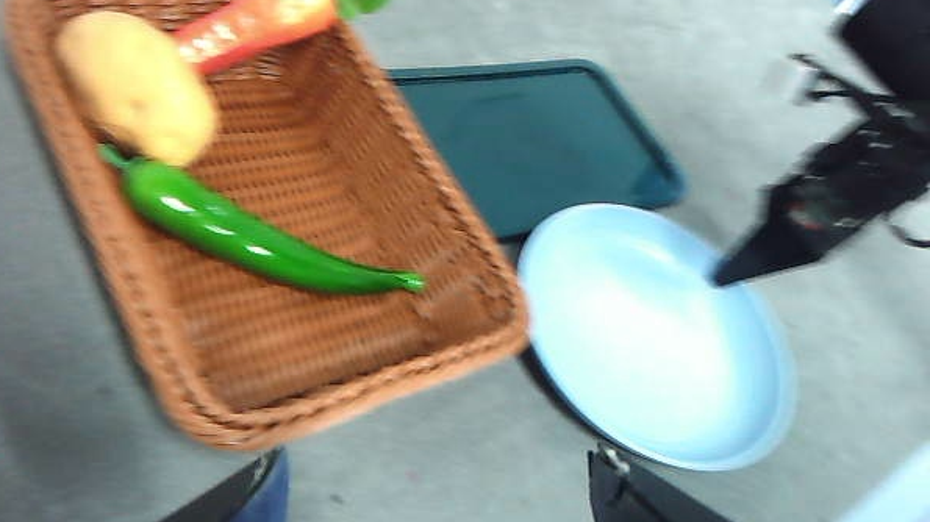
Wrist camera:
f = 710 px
- How far in front of the tool tip does the long glossy green chili pepper sit along the approach axis, ignoring sideways offset? Tell me briefly.
- Roughly 24.3 centimetres ahead of the tips.
- whats the distance to the wicker basket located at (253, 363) from the gripper fingers
Tell me briefly.
- 25.1 centimetres, roughly.
- gripper to the long glossy green chili pepper: go left or go right? Tell me briefly.
- Left for the long glossy green chili pepper.
